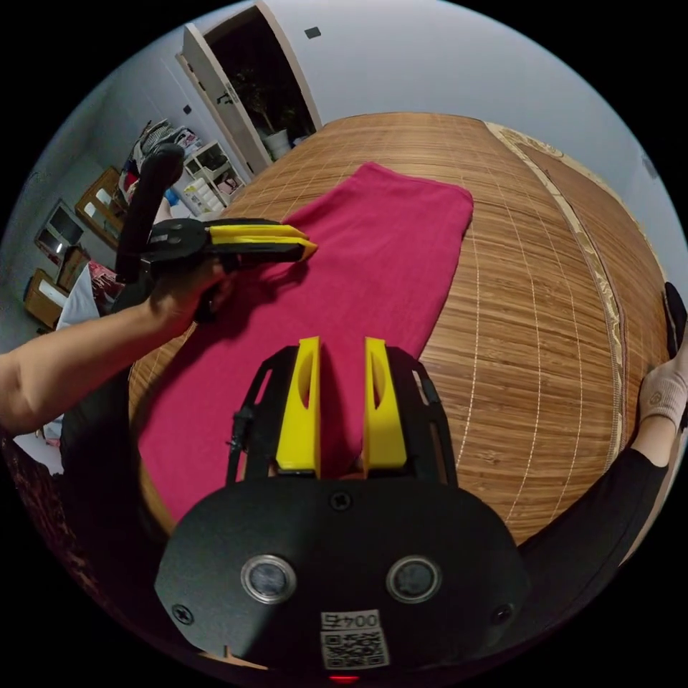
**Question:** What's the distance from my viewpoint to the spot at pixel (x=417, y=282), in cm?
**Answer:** 22.9

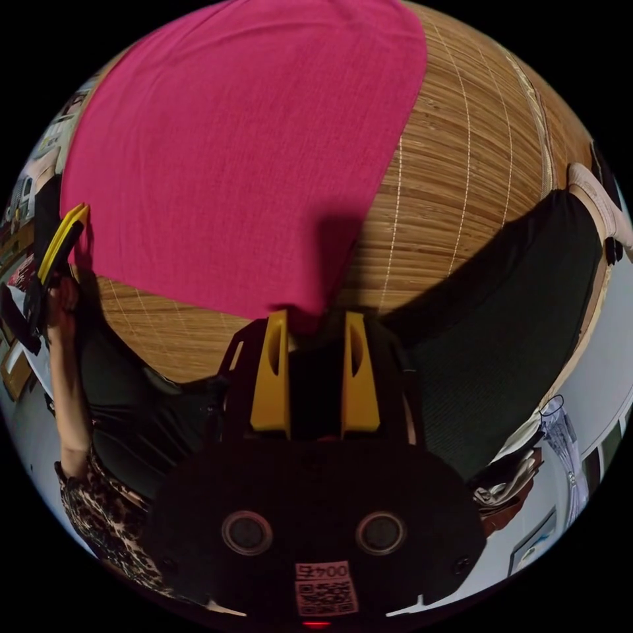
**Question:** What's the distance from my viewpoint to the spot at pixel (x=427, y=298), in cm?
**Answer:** 20.9

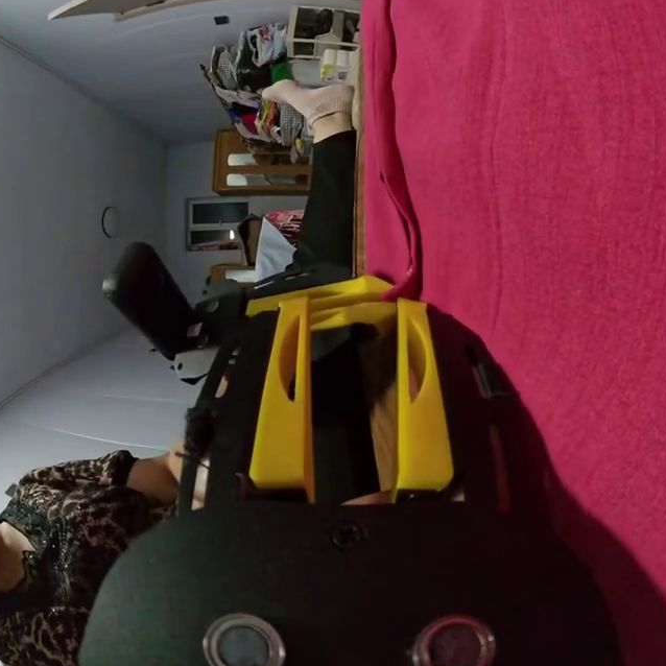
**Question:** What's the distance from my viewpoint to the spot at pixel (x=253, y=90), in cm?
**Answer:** 240.2

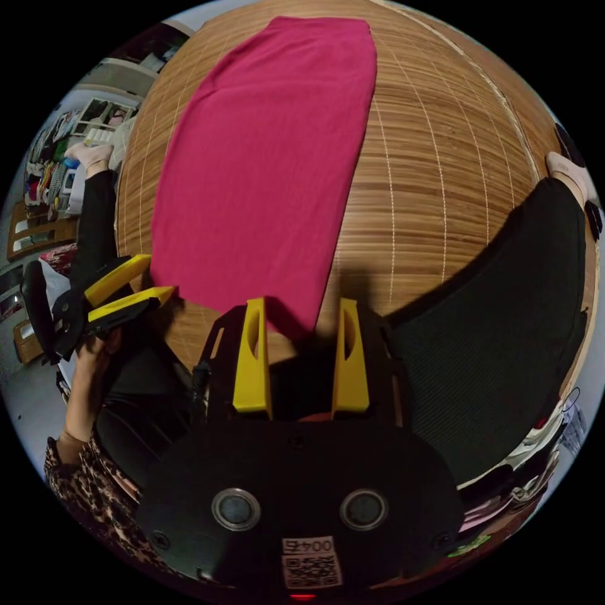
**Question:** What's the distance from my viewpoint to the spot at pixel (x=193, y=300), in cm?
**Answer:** 26.8

